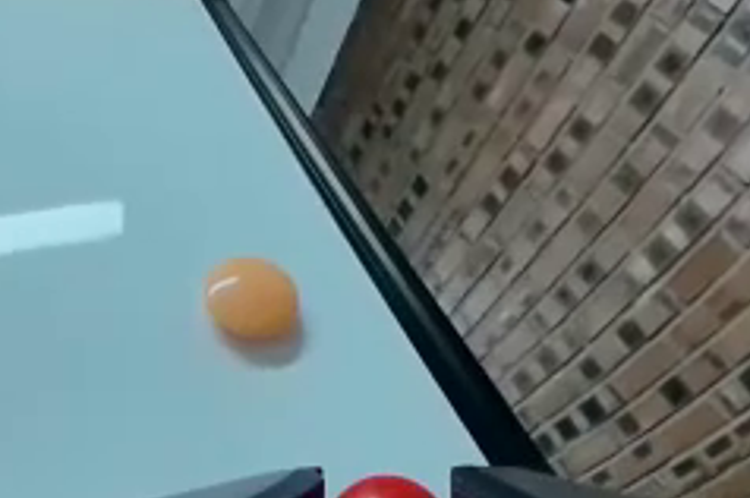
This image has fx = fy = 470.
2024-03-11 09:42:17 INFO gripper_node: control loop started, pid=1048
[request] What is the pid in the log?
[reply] The pid is 1048.
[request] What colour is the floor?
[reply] Mixed browns and beige
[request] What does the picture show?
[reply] A round, glossy orange object sits on a pale blue, shiny surface with a dark edge, above a patterned brown floor, with part of a red object between dark gripper fingers at the bottom.
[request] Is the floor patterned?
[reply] Yes, it is.
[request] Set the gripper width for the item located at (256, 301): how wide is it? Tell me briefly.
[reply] Somewhere near 28mm.
